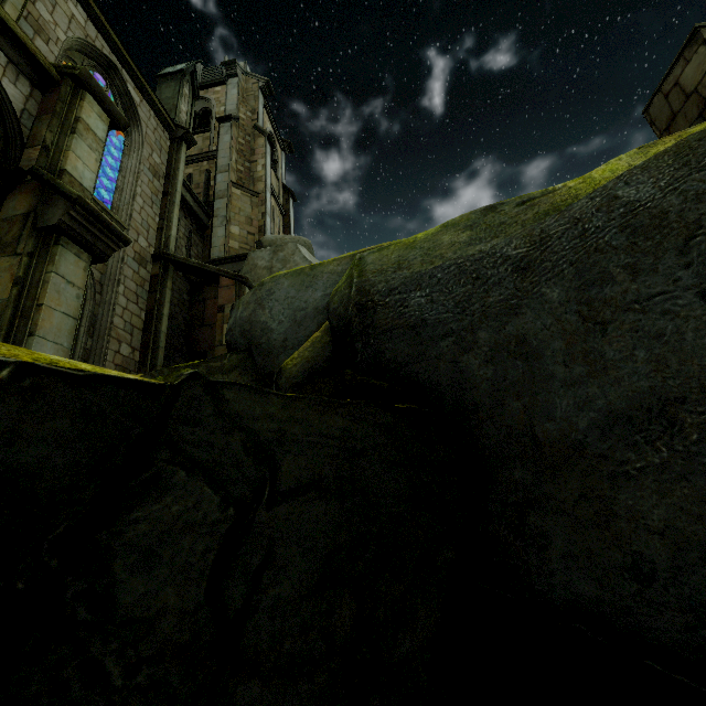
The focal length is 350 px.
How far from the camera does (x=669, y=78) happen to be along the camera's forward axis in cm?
584

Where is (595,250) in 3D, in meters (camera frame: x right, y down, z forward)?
(1.89, -0.79, 2.75)

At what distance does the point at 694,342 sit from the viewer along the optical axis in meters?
2.36

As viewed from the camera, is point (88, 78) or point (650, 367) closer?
point (650, 367)

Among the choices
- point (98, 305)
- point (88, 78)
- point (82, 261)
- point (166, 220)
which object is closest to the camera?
point (82, 261)

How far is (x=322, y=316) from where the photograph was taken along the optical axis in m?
5.29

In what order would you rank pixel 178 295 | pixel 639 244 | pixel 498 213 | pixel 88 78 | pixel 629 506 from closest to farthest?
pixel 629 506 → pixel 639 244 → pixel 498 213 → pixel 88 78 → pixel 178 295

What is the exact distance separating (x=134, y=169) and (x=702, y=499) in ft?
51.8

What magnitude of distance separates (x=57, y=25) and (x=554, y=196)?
14.1 meters

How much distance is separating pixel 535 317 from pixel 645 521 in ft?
5.15

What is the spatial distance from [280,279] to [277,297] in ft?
1.16

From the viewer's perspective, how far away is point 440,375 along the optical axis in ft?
10.2

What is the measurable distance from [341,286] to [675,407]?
2.97m

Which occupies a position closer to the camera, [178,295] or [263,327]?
[263,327]

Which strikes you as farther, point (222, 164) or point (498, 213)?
point (222, 164)

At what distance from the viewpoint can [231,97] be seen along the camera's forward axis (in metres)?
20.3

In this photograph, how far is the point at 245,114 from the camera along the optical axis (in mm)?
20359

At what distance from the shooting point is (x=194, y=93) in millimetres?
16547

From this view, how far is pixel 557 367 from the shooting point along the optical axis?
108 inches

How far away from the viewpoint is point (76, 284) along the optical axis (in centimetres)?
477

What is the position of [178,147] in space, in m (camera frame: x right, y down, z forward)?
(-7.12, -8.37, 14.37)

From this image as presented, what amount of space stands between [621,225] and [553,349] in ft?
3.47

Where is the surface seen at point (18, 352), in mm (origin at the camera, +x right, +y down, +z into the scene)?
(-1093, -2, 1152)
